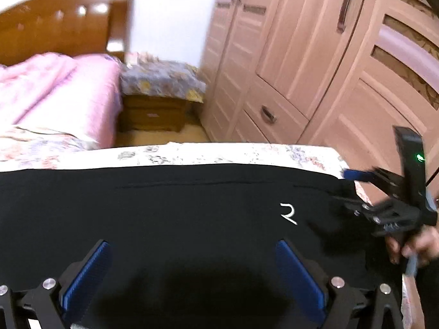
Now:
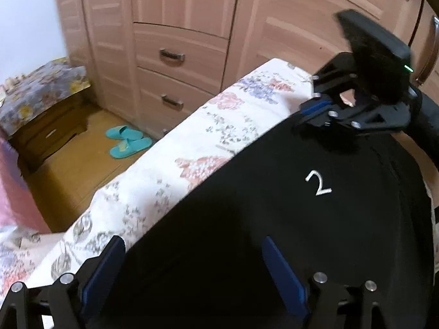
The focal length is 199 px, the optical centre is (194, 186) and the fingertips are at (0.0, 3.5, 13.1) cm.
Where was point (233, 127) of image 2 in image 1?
[261, 160]
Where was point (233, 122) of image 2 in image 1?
[263, 159]
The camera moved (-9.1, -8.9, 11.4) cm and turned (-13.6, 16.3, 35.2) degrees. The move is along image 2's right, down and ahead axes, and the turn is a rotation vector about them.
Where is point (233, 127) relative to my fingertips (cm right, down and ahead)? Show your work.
Same point in image 1: (261, 160)
Lens distortion: small
Corrected for the turn = (261, 160) rotated by (13.6, -16.3, -35.2) degrees = (166, 95)
Disparity in x = 166 - 233 = -67 px
Pixels from centre = 166 - 194 = -28 px
Depth = (focal length * move right - pixels from centre * move ahead) / disparity = (199 * (-9.1) - (-28) * 11.4) / (-67) = (-1810.9 - (-319.2)) / (-67) = -1491.7 / (-67) = 22.3 cm
Right of the camera: about 4.6 cm
Down from the camera: about -6.9 cm
Offset = (right, down, depth) - fingertips = (4.6, -6.9, 22.3) - (0.0, 3.5, 13.1) = (4.6, -10.4, 9.2) cm
Between the fingers? no
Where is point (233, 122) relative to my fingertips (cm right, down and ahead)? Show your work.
Same point in image 1: (263, 159)
Lens distortion: small
Corrected for the turn = (263, 159) rotated by (13.6, -16.3, -35.2) degrees = (167, 93)
Disparity in x = 167 - 233 = -66 px
Pixels from centre = 167 - 194 = -27 px
Depth = (focal length * move right - pixels from centre * move ahead) / disparity = (199 * (-9.1) - (-27) * 11.4) / (-66) = (-1810.9 - (-307.8)) / (-66) = -1503.1 / (-66) = 22.8 cm
Right of the camera: about 4.8 cm
Down from the camera: about -7.6 cm
Offset = (right, down, depth) - fingertips = (4.8, -7.6, 22.8) - (0.0, 3.5, 13.1) = (4.8, -11.1, 9.7) cm
Between the fingers? no
